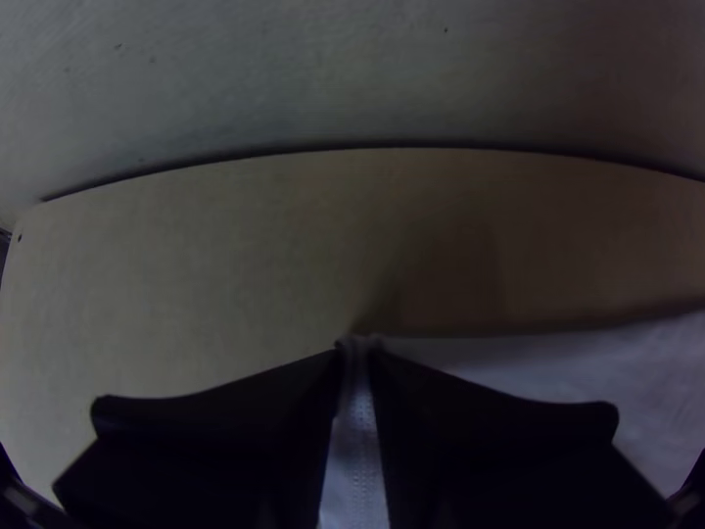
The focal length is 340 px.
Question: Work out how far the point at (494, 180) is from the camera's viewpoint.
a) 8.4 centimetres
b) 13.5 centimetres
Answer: b) 13.5 centimetres

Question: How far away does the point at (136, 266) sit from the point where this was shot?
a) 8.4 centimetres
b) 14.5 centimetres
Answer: b) 14.5 centimetres

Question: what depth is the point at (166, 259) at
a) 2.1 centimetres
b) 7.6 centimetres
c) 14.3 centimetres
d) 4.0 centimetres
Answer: c) 14.3 centimetres

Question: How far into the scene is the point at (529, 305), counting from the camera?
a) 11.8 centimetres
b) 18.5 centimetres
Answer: a) 11.8 centimetres

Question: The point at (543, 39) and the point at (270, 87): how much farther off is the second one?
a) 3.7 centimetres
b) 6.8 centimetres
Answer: a) 3.7 centimetres

